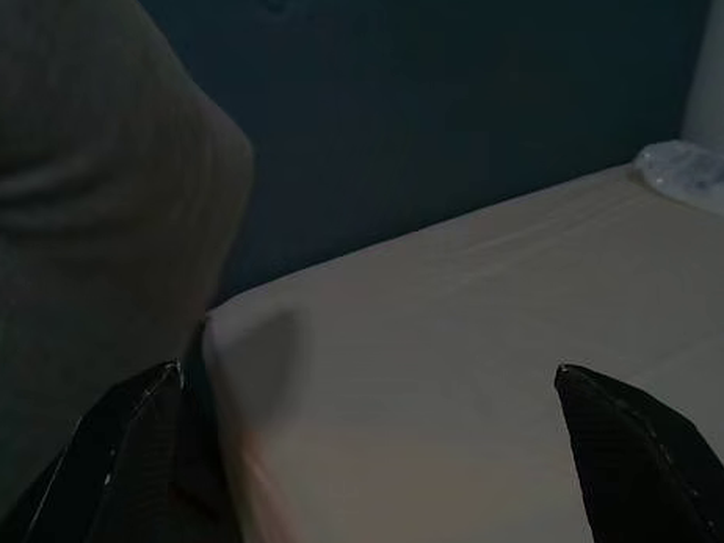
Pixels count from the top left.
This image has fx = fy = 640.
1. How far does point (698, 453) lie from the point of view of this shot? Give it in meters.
Around 0.084 m.
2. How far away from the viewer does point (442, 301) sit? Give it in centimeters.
It's about 80.5 cm away.
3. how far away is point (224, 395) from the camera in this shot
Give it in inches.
It's 29.5 in away.
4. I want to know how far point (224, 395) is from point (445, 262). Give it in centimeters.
Roughly 34.3 cm.
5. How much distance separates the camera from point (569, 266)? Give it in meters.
It's 0.835 m away.
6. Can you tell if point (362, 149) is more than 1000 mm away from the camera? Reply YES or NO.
NO
